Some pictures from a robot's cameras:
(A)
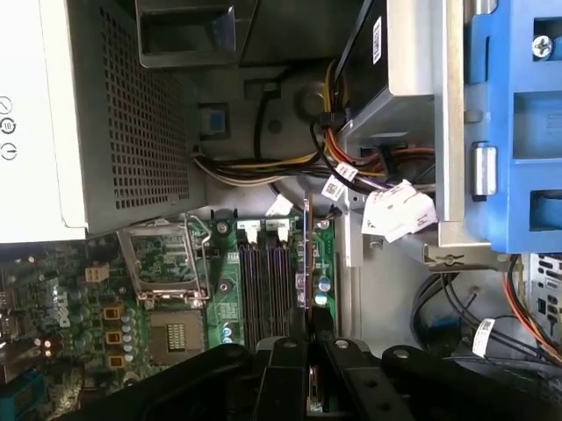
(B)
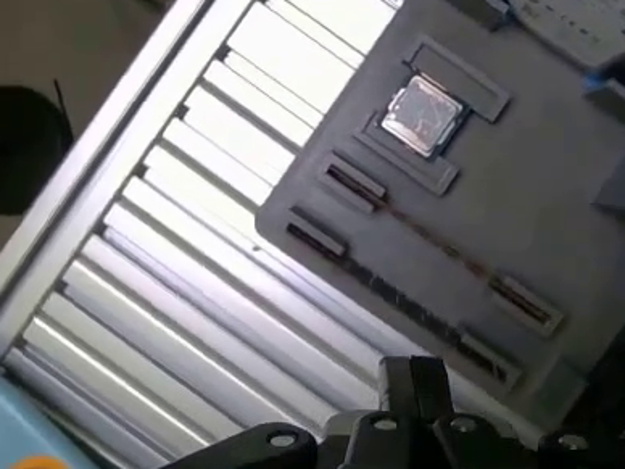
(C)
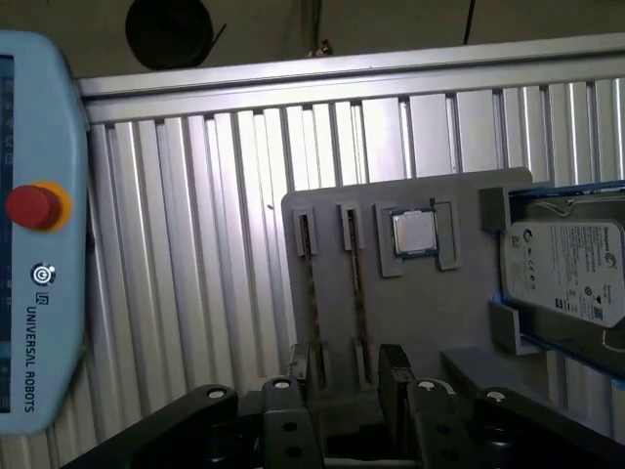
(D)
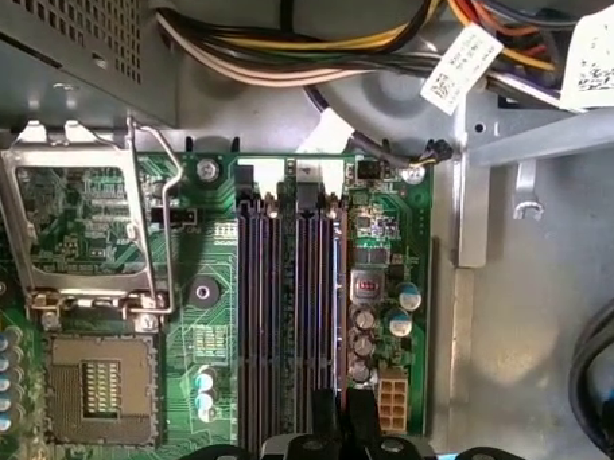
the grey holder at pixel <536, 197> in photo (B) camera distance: 13 inches.
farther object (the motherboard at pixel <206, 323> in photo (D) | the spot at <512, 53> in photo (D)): The motherboard at pixel <206, 323> in photo (D).
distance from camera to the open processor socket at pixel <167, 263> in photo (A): 10 inches.
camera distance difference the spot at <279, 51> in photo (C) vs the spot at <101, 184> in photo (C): 31 inches.
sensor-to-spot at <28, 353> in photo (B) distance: 15 inches.
